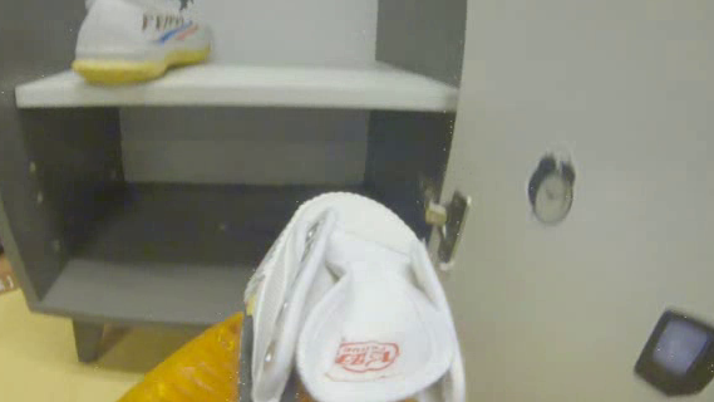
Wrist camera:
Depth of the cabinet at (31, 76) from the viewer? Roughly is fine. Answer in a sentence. The distance between the lens and the cabinet at (31, 76) is 9 in.
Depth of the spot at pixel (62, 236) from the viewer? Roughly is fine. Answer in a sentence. The distance between the lens and the spot at pixel (62, 236) is 12 in.
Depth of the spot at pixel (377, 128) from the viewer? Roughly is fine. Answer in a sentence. The distance between the lens and the spot at pixel (377, 128) is 20 in.
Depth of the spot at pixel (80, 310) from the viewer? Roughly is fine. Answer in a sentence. The distance between the lens and the spot at pixel (80, 310) is 11 in.
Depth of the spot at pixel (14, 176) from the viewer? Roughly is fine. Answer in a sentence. The distance between the lens and the spot at pixel (14, 176) is 9 in.
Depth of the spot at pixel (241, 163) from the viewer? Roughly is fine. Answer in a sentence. The distance between the lens and the spot at pixel (241, 163) is 21 in.
